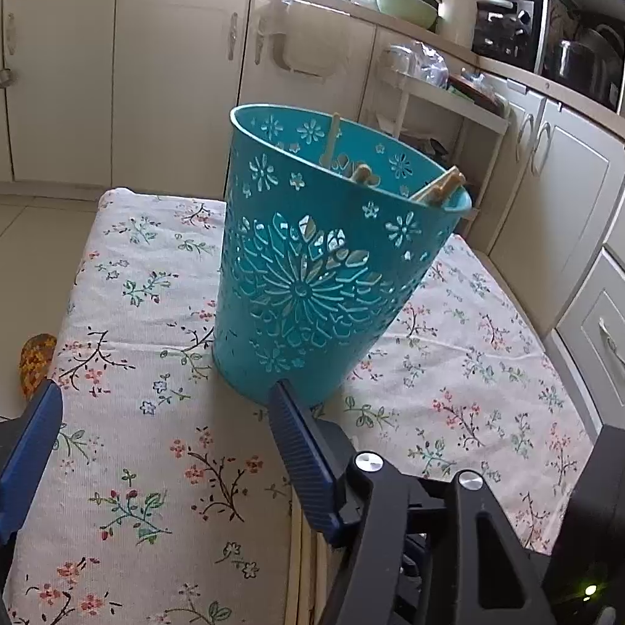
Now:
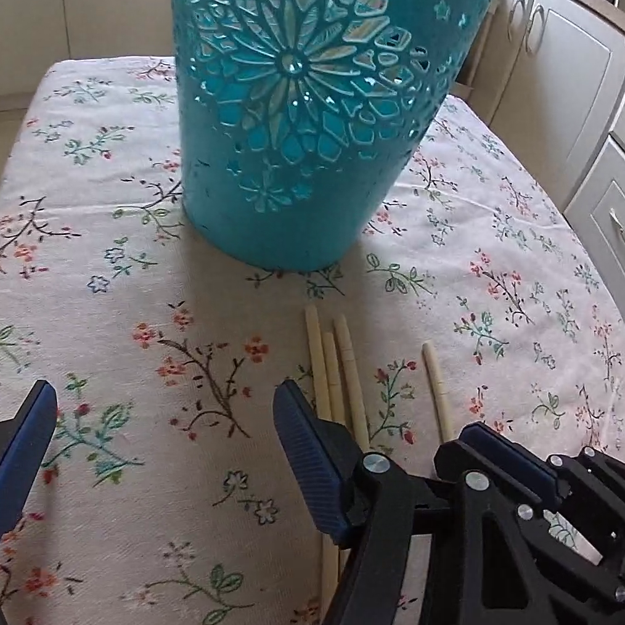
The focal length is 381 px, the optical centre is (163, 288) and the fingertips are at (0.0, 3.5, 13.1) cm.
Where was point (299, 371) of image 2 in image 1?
[282, 481]
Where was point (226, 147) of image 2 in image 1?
[250, 328]
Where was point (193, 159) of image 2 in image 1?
[226, 328]
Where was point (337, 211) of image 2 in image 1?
[325, 370]
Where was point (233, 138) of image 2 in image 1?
[256, 325]
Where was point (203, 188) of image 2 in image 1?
[230, 348]
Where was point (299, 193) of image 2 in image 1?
[296, 364]
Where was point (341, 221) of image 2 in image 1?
[327, 376]
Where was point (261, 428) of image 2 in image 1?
[252, 516]
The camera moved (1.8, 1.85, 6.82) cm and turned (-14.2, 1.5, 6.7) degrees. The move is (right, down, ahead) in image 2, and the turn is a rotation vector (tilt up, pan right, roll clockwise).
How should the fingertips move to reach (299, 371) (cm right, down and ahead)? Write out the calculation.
Match in image 1: (282, 481)
Lens distortion: too large to triangulate
Depth ~ 14.2 cm
Right of the camera ~ 5.4 cm
Down from the camera ~ 3.3 cm
Offset = (right, down, depth) - fingertips = (5.4, 3.3, 14.2) - (0.0, 3.5, 13.1) = (5.4, -0.2, 1.1) cm
Between the fingers? no
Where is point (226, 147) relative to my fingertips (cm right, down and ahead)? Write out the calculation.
Match in image 1: (250, 328)
Lens distortion: too large to triangulate
Depth ~ 13.2 cm
Right of the camera ~ 2.3 cm
Down from the camera ~ -5.2 cm
Offset = (right, down, depth) - fingertips = (2.3, -5.2, 13.2) - (0.0, 3.5, 13.1) = (2.3, -8.7, 0.1) cm
Between the fingers? no
